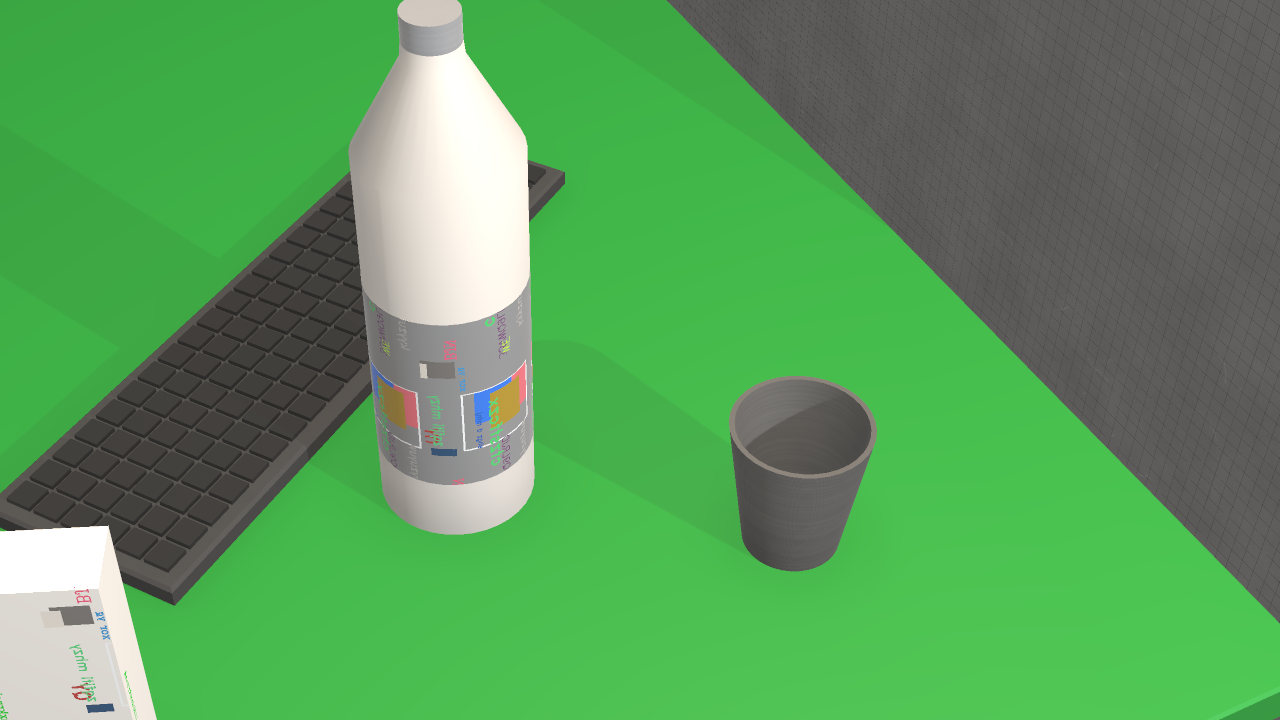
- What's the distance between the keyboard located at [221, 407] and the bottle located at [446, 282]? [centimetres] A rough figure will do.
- 24 cm
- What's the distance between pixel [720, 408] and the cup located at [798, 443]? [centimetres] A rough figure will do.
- 9 cm
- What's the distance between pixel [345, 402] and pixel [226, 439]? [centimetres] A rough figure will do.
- 7 cm
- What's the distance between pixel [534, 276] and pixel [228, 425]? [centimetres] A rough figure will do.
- 24 cm
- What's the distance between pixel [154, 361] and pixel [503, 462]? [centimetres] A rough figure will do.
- 25 cm
